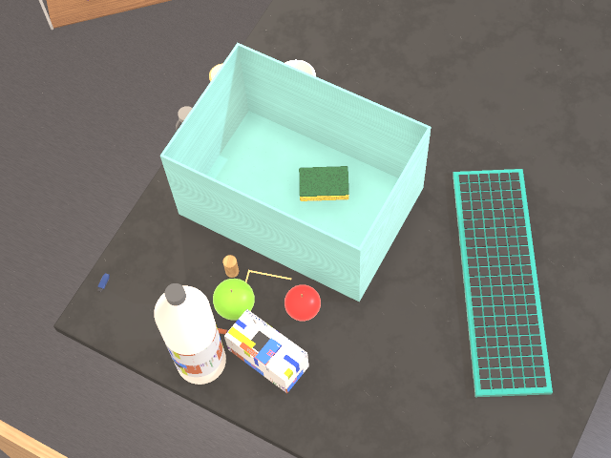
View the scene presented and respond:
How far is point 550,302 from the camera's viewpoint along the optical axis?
1898 millimetres

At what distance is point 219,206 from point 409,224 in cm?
36.0

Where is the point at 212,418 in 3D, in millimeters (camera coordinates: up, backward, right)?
(-490, -2766, -241)

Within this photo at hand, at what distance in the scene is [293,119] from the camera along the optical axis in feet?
6.664

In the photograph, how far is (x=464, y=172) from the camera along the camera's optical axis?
6.572 feet

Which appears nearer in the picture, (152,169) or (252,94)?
(252,94)

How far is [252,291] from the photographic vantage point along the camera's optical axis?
1.884m

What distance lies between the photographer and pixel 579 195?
78.30 inches

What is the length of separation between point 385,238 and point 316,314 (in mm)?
180

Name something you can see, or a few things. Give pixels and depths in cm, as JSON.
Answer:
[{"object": "keyboard", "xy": [500, 284], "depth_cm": 189.9}, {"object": "box", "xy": [266, 350], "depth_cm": 180.3}]

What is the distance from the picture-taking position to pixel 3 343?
9.444 feet

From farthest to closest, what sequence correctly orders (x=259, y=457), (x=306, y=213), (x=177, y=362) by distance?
(x=259, y=457)
(x=306, y=213)
(x=177, y=362)

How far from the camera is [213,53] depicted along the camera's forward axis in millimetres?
3263

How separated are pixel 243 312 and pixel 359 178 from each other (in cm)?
35.3

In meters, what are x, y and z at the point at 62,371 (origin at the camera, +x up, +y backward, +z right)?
(-0.378, -2.837, -0.644)

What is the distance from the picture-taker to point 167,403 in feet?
9.147

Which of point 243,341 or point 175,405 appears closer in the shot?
point 243,341

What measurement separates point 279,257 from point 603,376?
0.601 m
